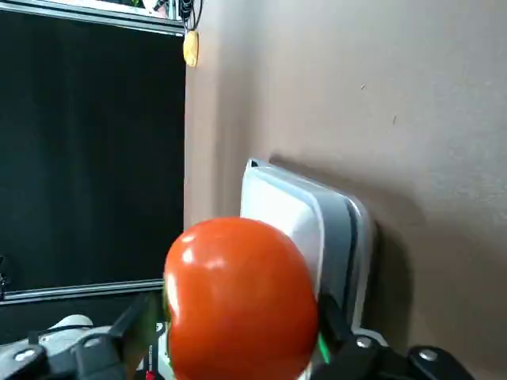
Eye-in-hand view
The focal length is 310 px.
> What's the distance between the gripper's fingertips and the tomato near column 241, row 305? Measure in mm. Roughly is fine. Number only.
43
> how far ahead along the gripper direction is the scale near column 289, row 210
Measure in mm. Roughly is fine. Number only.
24
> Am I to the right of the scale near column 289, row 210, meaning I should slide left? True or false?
False.
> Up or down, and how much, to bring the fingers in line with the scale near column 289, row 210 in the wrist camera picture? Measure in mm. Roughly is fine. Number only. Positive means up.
41
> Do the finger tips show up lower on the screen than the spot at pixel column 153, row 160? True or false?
True.
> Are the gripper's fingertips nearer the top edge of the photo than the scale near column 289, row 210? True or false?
False.
